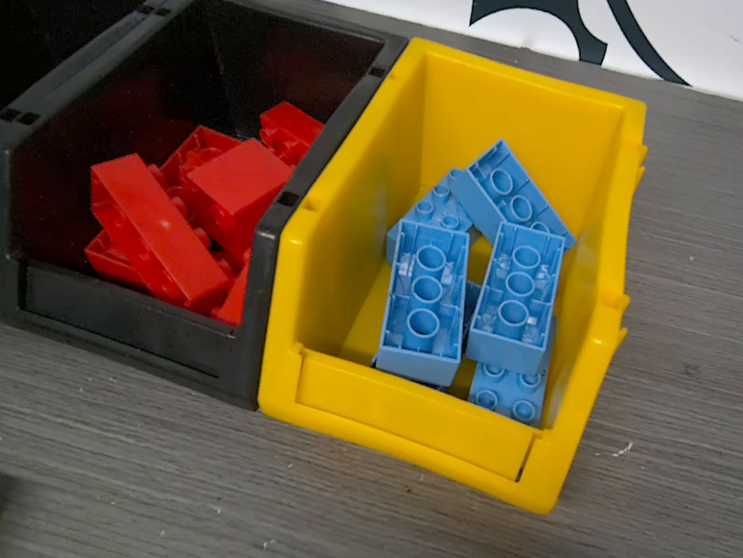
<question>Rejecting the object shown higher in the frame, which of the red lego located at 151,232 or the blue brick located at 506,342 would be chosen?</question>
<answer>the blue brick</answer>
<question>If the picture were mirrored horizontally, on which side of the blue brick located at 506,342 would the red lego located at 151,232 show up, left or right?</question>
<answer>right</answer>
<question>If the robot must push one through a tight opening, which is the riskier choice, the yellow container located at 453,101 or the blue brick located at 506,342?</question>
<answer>the yellow container</answer>
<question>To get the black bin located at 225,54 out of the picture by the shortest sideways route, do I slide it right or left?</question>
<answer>left</answer>
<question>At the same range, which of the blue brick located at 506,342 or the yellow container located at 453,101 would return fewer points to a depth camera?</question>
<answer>the blue brick</answer>
